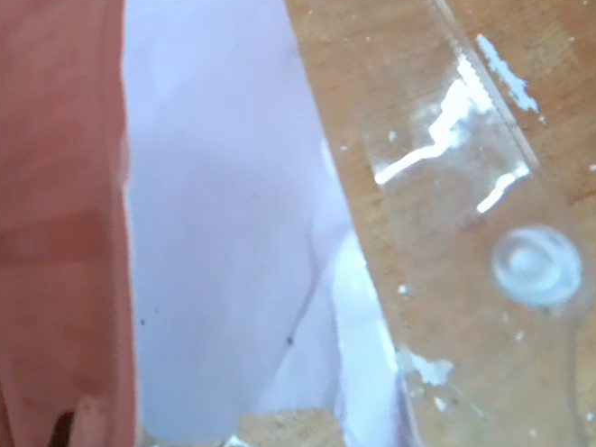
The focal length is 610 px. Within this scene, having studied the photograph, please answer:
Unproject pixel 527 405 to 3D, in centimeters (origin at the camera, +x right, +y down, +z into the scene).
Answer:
(5.6, 4.3, 20.6)

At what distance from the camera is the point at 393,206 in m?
0.19

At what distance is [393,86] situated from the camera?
7.64 inches

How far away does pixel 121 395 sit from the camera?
0.292 ft

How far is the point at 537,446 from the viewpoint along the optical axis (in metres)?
0.21

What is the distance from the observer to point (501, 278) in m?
0.21

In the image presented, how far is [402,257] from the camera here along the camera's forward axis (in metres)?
0.19

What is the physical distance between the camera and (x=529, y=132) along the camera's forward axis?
22.0 cm

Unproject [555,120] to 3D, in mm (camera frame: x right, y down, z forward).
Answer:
(76, -33, 227)

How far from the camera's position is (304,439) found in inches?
6.55

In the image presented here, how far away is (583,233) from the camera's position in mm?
226
